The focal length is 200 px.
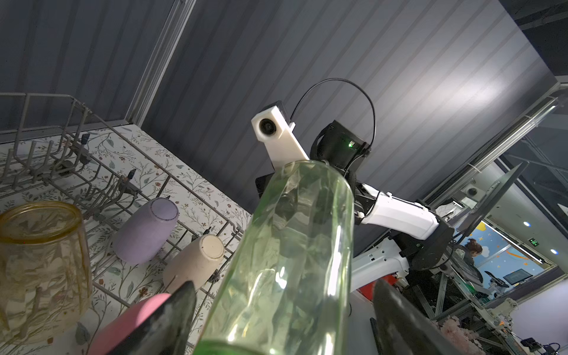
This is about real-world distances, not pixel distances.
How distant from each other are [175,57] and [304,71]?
0.429 metres

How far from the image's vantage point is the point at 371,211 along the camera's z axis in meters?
0.363

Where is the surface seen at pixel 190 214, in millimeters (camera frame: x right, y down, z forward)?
(-273, 103, 584)

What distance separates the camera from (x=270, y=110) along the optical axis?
0.227m

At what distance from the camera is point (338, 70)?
2.045 ft

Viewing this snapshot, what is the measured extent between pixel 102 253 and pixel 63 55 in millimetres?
406

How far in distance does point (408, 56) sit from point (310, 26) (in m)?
0.307

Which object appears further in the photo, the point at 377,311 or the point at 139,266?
the point at 139,266

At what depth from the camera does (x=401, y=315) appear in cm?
7.2

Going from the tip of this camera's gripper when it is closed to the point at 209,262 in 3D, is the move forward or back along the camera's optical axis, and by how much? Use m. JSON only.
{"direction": "forward", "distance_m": 0.253}

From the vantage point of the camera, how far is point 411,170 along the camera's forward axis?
2.320ft

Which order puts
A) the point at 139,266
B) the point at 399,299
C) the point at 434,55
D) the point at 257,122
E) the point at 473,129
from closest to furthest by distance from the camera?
the point at 399,299 → the point at 257,122 → the point at 139,266 → the point at 434,55 → the point at 473,129

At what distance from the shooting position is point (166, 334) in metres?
0.072

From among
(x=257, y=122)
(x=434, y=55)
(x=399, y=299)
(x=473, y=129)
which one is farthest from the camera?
(x=473, y=129)

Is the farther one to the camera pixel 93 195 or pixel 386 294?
pixel 93 195

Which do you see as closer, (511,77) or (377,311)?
(377,311)

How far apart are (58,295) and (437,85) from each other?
35.95 inches

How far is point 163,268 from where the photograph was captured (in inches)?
16.96

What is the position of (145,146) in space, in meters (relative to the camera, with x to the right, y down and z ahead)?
(-0.458, -0.094, 0.654)

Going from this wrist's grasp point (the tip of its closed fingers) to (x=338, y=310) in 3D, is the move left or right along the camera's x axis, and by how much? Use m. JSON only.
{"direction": "right", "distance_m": 0.025}

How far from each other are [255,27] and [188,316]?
0.713 m

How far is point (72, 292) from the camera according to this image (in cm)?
23.8

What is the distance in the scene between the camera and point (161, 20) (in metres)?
0.582

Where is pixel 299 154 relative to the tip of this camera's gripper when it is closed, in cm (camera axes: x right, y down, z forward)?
(2.0, -7.7, 15.9)

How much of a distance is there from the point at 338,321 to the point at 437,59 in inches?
30.18

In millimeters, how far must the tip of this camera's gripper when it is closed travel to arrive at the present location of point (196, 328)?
410

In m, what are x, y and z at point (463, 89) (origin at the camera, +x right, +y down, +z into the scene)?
(0.552, -0.253, 0.609)
